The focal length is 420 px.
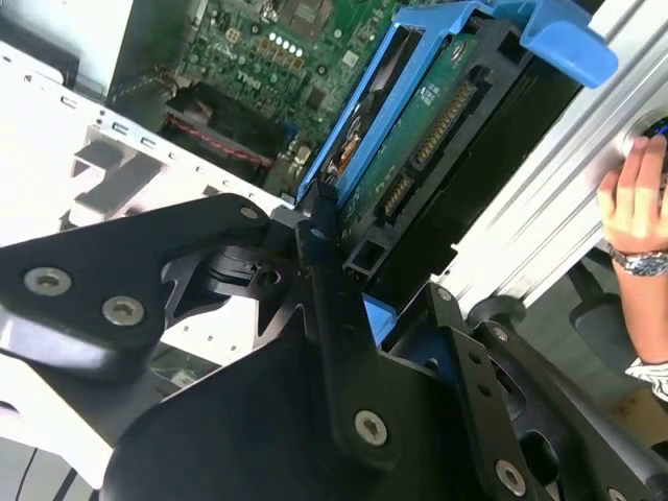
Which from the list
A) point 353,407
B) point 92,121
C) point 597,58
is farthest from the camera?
point 92,121

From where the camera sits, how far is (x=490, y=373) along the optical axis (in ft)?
0.297

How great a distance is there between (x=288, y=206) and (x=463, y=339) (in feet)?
0.818

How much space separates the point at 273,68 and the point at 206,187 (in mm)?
164

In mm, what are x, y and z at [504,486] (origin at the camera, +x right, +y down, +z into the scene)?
(28, 38, 66)

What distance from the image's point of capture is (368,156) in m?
0.144

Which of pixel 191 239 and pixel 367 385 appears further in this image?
pixel 191 239

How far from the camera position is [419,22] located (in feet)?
0.507

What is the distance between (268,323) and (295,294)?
14 millimetres

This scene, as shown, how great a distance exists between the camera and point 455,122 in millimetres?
106

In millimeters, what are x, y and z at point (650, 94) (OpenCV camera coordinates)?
(341, -165, 438)

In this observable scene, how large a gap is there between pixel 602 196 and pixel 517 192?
0.091 meters

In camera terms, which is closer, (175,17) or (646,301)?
(175,17)

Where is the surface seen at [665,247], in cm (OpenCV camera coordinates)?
(38.8, -0.1, 47.7)

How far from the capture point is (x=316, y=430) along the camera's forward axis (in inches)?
2.50

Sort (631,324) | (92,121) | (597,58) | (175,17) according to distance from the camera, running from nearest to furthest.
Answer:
(597,58), (92,121), (175,17), (631,324)

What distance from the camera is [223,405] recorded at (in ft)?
0.209

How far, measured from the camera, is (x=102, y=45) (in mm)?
285

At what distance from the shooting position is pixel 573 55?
0.295ft

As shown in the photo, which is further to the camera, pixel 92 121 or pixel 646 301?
pixel 646 301

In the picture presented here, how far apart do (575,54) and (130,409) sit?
0.111 metres

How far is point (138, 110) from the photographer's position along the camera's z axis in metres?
0.353

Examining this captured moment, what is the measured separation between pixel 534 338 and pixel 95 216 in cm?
179.7
